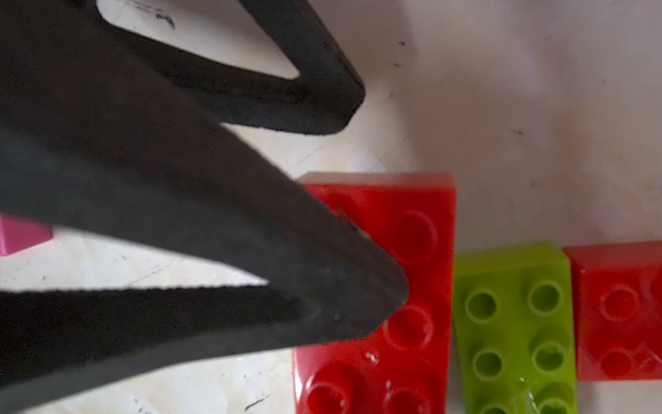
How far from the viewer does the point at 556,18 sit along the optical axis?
12.0 centimetres

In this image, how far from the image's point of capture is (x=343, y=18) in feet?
0.420

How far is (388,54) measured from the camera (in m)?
0.128

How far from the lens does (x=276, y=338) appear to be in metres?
0.071

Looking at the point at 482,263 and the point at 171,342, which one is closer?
the point at 171,342

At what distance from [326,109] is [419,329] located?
56mm

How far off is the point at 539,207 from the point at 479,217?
16 millimetres

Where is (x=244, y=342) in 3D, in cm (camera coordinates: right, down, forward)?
(-1.3, 1.9, 6.9)

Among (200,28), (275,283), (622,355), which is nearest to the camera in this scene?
(275,283)

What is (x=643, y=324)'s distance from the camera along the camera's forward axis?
4.30 inches

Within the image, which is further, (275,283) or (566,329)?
(566,329)

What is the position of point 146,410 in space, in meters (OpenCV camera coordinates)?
(-0.064, 0.067, 0.163)

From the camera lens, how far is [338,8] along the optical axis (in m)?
0.128

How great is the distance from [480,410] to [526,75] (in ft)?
0.265

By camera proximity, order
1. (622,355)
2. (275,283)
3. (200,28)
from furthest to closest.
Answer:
(200,28)
(622,355)
(275,283)

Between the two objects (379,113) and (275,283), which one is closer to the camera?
(275,283)

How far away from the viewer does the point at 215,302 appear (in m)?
0.068

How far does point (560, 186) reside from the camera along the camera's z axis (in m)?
0.126

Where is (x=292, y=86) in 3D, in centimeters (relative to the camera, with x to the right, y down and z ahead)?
(-0.9, -2.5, 11.5)

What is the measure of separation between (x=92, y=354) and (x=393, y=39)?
9.9cm

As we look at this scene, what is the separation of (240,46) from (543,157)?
8.5 cm

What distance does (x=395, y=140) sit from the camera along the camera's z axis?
0.132 meters

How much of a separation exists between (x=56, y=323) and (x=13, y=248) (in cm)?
10.4
